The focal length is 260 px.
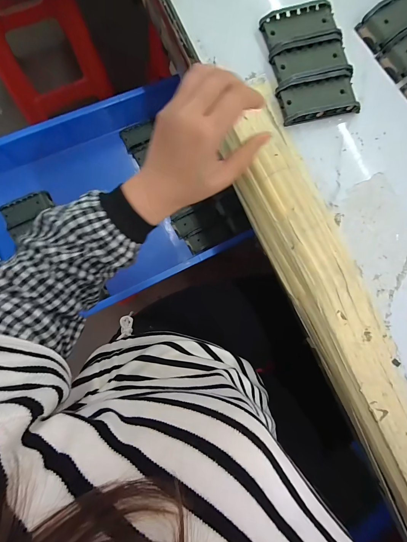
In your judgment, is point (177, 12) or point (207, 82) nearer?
point (207, 82)

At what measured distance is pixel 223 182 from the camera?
0.849 ft

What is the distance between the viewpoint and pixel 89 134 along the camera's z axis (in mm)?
559

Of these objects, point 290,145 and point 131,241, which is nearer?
point 131,241

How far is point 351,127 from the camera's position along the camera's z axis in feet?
1.042

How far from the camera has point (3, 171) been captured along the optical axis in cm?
51.3

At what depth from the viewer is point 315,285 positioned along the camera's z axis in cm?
28.8

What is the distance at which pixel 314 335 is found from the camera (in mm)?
306

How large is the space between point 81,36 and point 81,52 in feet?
0.141

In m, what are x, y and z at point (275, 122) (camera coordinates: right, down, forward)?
(0.084, -0.172, 0.306)

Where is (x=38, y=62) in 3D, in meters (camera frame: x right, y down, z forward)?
(-0.655, -0.826, 1.047)

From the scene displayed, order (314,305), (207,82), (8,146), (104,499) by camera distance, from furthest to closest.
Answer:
(8,146) > (314,305) > (207,82) > (104,499)

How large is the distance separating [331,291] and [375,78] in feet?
0.902

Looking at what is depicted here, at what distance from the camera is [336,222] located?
301mm

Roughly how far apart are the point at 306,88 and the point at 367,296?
0.810ft

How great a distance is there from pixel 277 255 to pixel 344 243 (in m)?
0.075

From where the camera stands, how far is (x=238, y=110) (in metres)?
0.219

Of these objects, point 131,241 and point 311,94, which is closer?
point 131,241

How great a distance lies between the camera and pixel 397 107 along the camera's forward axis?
1.069 feet

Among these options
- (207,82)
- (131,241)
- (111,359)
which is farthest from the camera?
(111,359)

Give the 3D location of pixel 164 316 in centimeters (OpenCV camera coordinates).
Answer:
(-6.6, 7.8, 44.5)

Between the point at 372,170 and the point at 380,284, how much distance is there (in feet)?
0.445

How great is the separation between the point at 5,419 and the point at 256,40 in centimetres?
42.9
